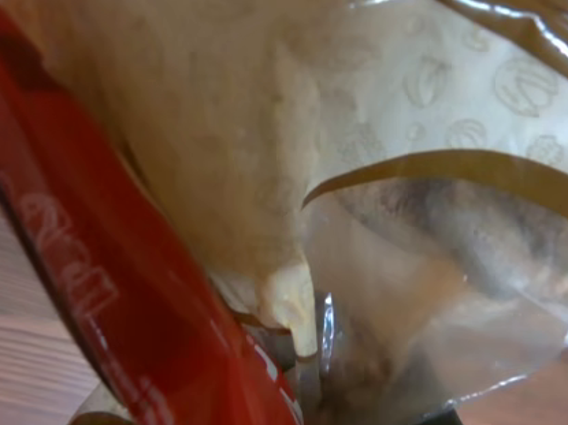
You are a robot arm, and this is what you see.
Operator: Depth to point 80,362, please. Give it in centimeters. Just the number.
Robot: 37.3
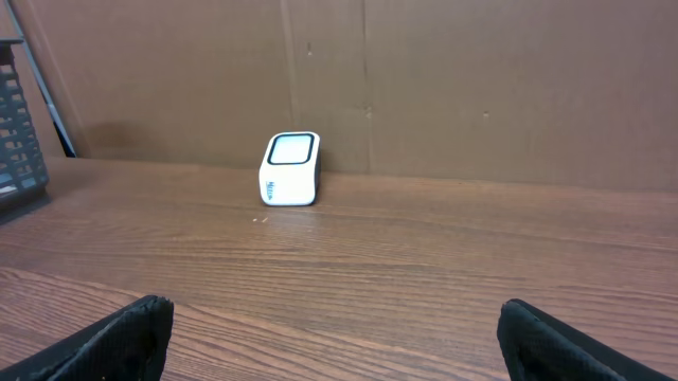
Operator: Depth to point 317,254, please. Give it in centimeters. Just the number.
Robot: 43.4
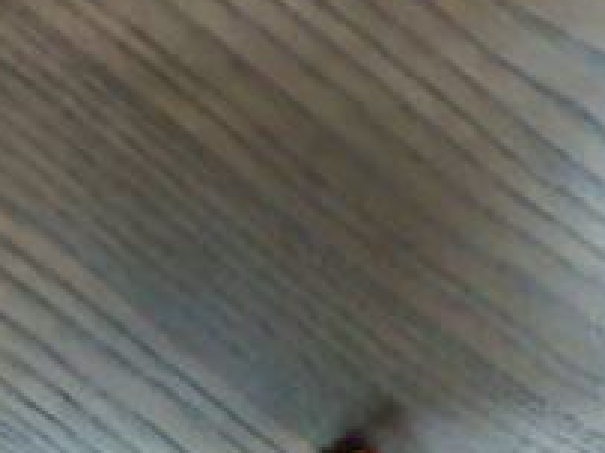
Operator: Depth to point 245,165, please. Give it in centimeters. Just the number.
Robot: 22.4
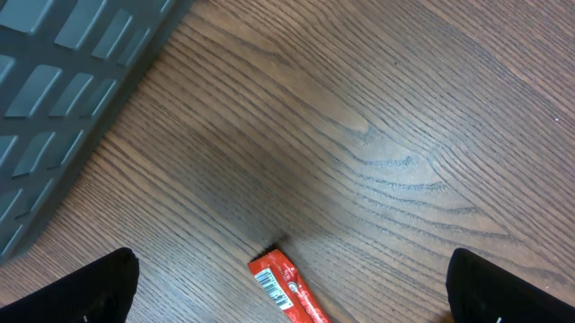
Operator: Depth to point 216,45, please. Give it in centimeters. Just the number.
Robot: 21.6
